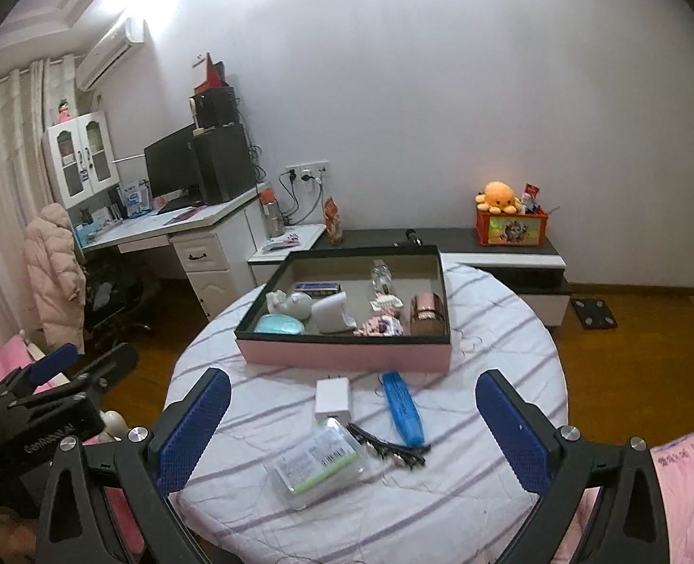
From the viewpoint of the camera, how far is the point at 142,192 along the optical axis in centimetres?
176.3

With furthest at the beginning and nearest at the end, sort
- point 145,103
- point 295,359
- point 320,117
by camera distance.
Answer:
1. point 145,103
2. point 320,117
3. point 295,359

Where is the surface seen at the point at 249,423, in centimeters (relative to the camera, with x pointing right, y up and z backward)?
(-11.6, -16.6, -30.5)

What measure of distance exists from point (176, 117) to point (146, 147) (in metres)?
0.271

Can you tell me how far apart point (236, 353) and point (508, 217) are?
1181mm

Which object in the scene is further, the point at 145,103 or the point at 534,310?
the point at 145,103

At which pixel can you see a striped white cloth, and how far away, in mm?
[476,510], 180 mm

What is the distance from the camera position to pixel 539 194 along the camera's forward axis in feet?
3.946

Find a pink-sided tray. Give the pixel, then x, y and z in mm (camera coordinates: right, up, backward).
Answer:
[347,358], at (1, -93, -350)

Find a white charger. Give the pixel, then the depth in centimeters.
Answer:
[333,398], 30.6 centimeters

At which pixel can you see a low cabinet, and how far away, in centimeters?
(500, 248), 117.2 centimeters

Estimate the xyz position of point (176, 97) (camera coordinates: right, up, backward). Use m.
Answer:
(-1.089, 1.181, -1.361)

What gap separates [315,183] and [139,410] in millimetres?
1546

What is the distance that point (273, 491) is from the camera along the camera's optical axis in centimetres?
22.8

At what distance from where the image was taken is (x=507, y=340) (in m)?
0.349

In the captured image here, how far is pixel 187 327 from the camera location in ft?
5.695

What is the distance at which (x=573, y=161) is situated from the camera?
1.053 meters

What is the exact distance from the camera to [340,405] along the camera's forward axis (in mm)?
295

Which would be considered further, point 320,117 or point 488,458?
point 320,117

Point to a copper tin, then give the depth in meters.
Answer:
(427, 314), 0.360 meters

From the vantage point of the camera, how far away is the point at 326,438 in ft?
0.821

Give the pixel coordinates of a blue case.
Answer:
(403,408)

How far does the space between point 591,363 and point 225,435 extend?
145.5 cm
